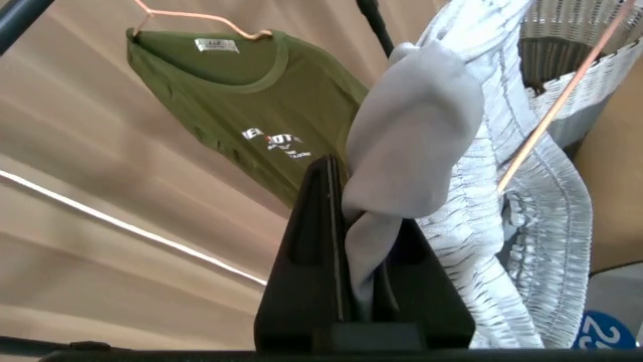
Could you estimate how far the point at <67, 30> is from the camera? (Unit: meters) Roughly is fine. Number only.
0.56
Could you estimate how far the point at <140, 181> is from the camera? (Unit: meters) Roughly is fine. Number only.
0.74
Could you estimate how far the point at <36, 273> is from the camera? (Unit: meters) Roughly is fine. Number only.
0.66
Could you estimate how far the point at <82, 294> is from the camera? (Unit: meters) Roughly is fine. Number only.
0.73
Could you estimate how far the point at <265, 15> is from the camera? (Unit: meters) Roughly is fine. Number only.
0.75
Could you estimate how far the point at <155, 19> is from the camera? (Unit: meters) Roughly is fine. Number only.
0.63
